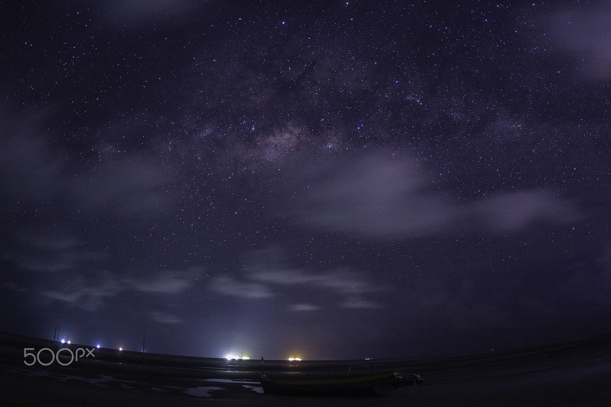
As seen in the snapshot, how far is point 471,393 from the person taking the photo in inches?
1789

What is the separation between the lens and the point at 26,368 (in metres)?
45.4

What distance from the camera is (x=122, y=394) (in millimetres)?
32375

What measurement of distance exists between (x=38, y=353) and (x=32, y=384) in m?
49.4

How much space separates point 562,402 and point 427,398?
13.7m

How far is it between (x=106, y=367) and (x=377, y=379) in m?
57.0

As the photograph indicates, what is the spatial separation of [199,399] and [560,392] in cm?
3956

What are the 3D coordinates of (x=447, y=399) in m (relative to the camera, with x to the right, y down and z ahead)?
(16.28, 22.44, 40.00)

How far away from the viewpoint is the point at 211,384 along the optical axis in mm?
54531

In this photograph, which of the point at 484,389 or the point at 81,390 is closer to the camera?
the point at 81,390

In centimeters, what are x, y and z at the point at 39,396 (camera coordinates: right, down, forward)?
(-1929, 1395, 2531)

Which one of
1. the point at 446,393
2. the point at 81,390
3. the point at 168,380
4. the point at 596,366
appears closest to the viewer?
the point at 81,390

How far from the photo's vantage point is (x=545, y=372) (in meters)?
67.8

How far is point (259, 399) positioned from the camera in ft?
123

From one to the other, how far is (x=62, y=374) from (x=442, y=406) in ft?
151

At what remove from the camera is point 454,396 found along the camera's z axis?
4294cm

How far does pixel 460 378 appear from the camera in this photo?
72.2m

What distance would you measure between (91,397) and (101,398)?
0.71 metres

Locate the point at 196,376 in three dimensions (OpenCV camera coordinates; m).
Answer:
(-22.63, 35.75, 72.31)

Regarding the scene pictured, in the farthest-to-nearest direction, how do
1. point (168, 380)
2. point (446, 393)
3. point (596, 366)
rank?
point (596, 366) > point (168, 380) > point (446, 393)

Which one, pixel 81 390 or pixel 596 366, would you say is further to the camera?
pixel 596 366

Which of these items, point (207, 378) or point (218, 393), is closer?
point (218, 393)

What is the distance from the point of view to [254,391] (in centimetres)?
4469
